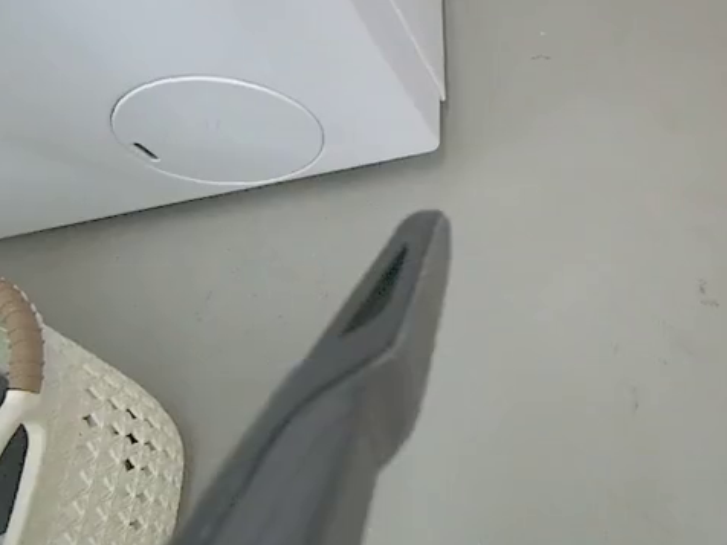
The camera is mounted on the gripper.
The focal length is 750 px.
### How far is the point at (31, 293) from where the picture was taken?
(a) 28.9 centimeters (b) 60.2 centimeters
(b) 60.2 centimeters

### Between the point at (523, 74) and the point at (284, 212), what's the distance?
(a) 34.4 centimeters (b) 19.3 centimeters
(b) 19.3 centimeters

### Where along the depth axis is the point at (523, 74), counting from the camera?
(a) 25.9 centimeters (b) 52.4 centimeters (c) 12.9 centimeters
(b) 52.4 centimeters

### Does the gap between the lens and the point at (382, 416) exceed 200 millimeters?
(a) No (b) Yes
(a) No

